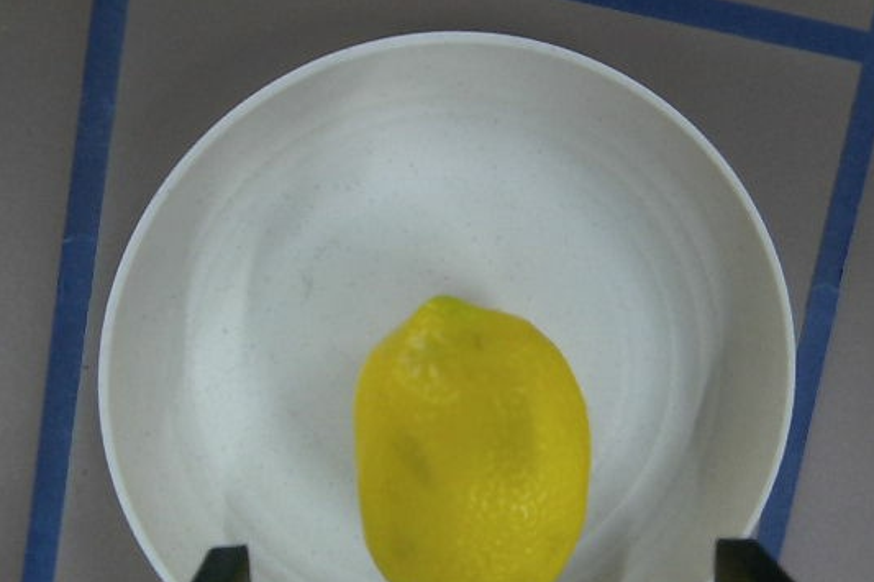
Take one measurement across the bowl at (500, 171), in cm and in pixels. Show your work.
Actual size ≈ 19.4 cm
Opposite edges: (100, 355), (792, 355)
Apparent size = 792 − 100 = 692 px
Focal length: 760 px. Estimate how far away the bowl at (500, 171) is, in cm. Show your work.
Distance = focal length × actual size / apparent size = 760 × 19.4 / 692 = 21.3 cm
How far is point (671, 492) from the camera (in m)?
0.243
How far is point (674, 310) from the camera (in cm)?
23.7
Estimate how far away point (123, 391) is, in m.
0.211
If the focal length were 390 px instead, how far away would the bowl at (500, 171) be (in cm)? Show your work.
Distance = focal length × actual size / apparent size = 390 × 19.4 / 692 = 10.9 cm
